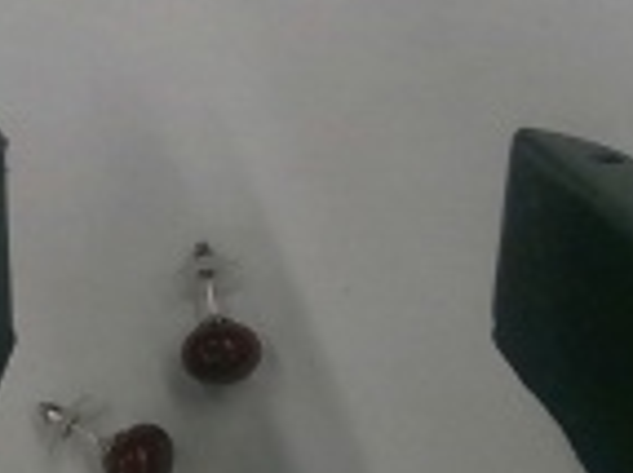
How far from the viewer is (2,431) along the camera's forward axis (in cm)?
14.1

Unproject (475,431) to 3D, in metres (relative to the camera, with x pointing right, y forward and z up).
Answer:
(0.022, 0.150, -0.028)

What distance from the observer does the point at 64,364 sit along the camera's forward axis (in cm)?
14.4

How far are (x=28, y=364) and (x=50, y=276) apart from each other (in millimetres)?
14

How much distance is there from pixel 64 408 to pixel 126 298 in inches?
0.74

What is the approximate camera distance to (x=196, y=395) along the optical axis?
0.146 metres

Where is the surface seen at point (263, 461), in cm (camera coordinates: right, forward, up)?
(-0.8, 14.5, -3.3)

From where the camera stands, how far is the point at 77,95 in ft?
0.498

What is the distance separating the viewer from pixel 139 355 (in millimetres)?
146

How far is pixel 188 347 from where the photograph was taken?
0.142 metres

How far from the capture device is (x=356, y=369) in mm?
149

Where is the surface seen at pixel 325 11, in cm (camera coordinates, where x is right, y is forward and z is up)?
(0.1, 16.0, 3.7)

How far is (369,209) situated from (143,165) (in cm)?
3.6

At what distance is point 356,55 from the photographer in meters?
0.159

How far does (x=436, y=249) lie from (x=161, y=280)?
0.042 m

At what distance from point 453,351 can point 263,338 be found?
28 millimetres

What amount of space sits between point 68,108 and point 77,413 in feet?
0.158

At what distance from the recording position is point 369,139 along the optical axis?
15.6 cm
